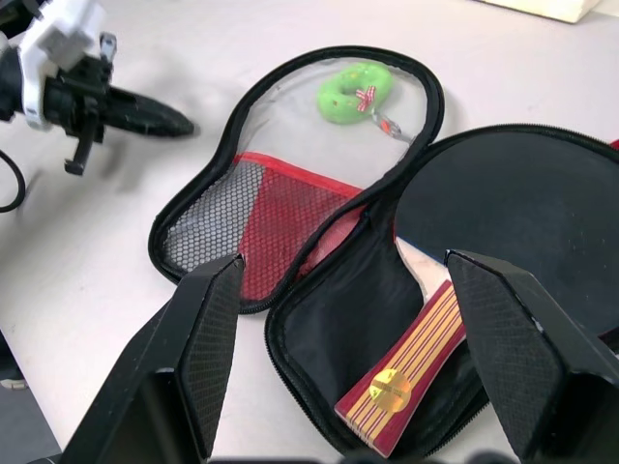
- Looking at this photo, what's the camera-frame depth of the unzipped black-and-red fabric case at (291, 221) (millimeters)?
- 272 mm
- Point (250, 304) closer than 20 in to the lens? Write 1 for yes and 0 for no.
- 1
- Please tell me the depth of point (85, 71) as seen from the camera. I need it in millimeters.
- 284 mm
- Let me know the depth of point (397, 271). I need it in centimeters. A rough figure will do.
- 23 cm
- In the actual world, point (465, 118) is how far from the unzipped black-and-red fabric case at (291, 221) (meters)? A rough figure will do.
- 0.17 m
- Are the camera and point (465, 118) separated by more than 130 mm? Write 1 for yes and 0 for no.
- 1
